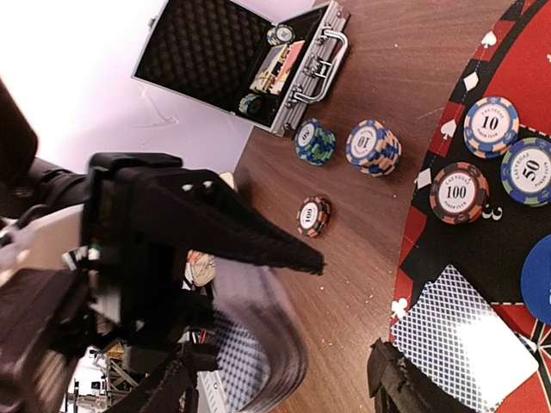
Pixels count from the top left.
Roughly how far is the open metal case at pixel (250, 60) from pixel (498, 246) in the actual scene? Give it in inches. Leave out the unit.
20.4
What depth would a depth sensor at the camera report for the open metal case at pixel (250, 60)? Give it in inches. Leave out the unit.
20.3
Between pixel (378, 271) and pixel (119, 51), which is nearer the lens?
pixel (378, 271)
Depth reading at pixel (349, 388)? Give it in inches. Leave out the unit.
7.7
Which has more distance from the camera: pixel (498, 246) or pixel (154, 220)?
pixel (498, 246)
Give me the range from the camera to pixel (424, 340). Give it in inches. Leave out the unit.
6.2
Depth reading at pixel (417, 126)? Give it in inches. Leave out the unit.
8.3
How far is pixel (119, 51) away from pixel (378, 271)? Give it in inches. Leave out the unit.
21.1
